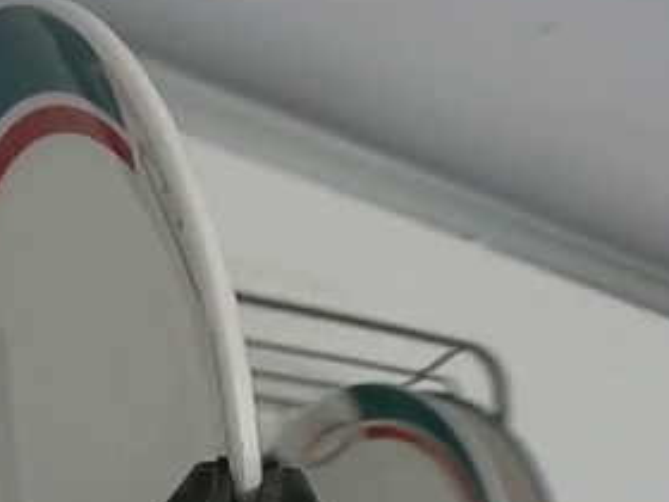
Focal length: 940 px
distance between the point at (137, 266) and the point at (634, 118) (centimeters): 59
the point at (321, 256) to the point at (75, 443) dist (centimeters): 45
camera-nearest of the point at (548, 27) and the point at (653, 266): point at (548, 27)
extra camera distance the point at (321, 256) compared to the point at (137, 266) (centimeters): 47
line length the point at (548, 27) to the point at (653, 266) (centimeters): 30
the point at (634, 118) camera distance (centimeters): 70
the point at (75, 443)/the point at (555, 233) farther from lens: point at (555, 233)
